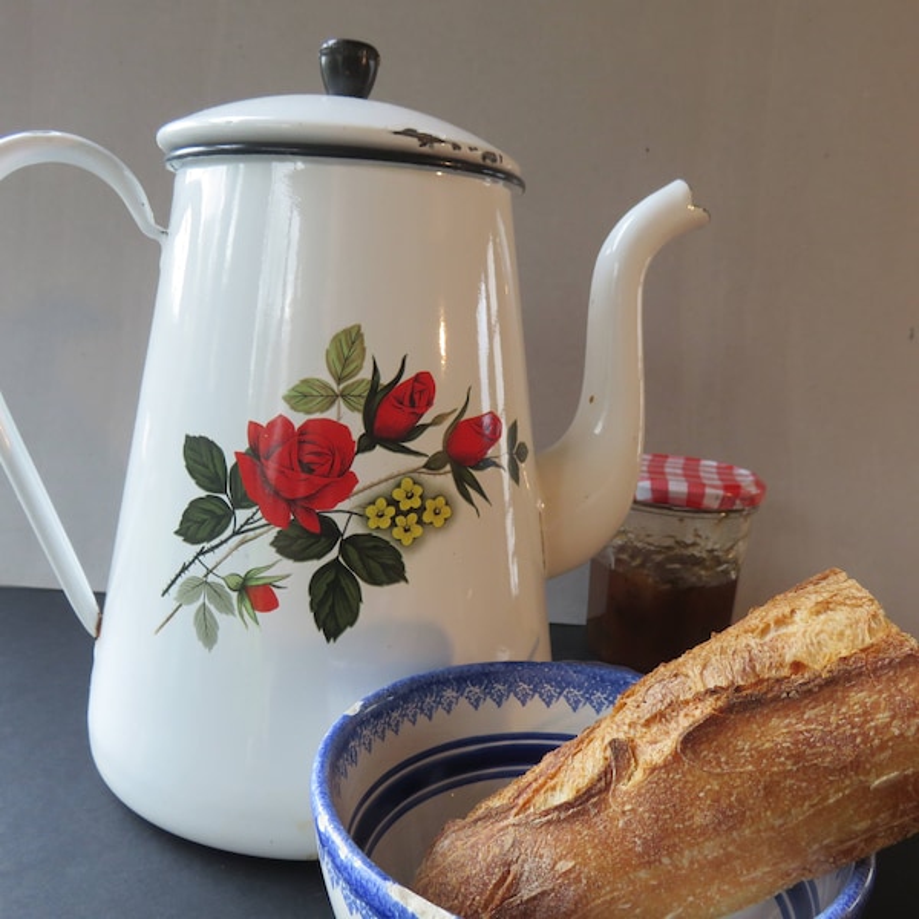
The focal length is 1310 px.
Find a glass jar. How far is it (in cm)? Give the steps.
Pixel: (671, 561)
Endpoints: (619, 663), (722, 463)
Size in pixels = √((722 − 619)² + (663 − 463)²) = 225 px
Physical size ≈ 10.1 cm
Depth = focal length × physical size ÷ size in pixels = 1310 × 10.1 ÷ 225 = 58.8 cm
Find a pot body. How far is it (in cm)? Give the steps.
Pixel: (310, 480)
Endpoints: (218, 841), (395, 167)
Size in pixels = √((395 − 218)² + (841 − 167)²) = 697 px
Physical size ≈ 22.8 cm
Depth = focal length × physical size ÷ size in pixels = 1310 × 22.8 ÷ 697 = 42.9 cm
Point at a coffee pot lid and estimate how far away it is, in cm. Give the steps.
Pixel: (334, 124)
Endpoints: (166, 124), (518, 167)
Size in pixels = √((518 − 166)² + (167 − 124)²) = 355 px
Physical size ≈ 11.4 cm
Depth = focal length × physical size ÷ size in pixels = 1310 × 11.4 ÷ 355 = 42.1 cm
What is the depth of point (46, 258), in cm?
61.1
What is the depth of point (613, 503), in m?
0.49
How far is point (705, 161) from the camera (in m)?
0.60
